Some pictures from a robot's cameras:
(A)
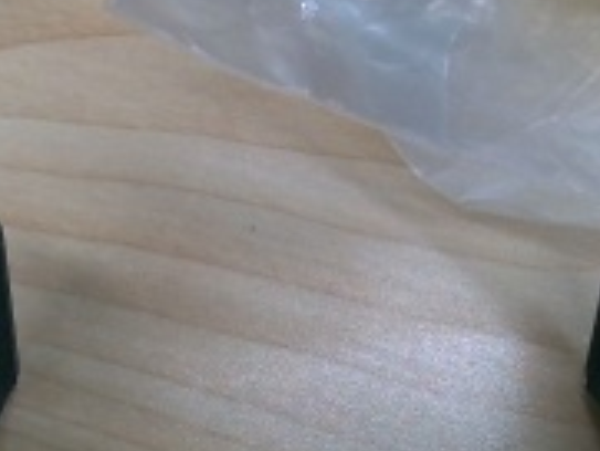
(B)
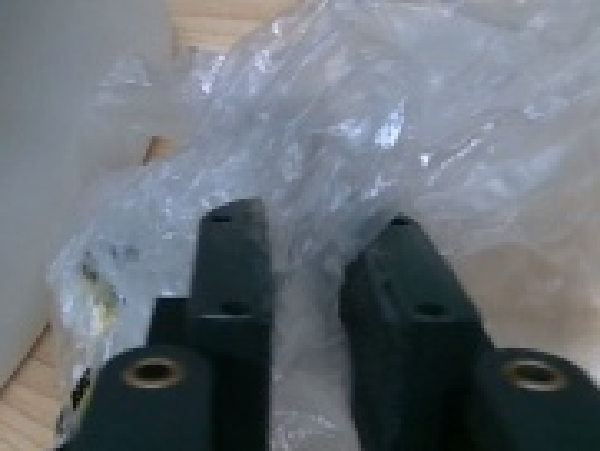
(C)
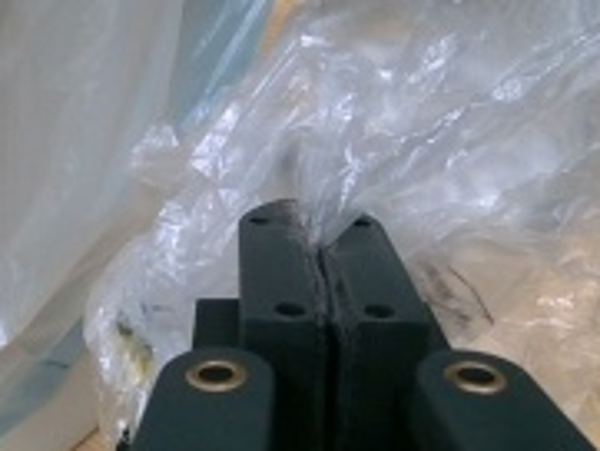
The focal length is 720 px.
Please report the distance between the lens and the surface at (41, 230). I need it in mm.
163 millimeters
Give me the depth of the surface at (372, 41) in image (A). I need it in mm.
110 millimeters
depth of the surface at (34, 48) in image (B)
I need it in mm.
122 millimeters
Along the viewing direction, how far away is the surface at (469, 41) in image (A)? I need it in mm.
111 millimeters
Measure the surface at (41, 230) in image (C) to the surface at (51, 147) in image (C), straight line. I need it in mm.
20 millimeters
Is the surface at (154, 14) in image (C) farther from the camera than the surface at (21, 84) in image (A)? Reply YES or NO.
YES
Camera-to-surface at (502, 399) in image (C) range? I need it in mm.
70 millimeters
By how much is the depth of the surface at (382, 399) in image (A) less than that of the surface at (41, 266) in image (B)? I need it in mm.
41 millimeters
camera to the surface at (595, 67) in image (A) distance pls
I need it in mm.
110 millimeters
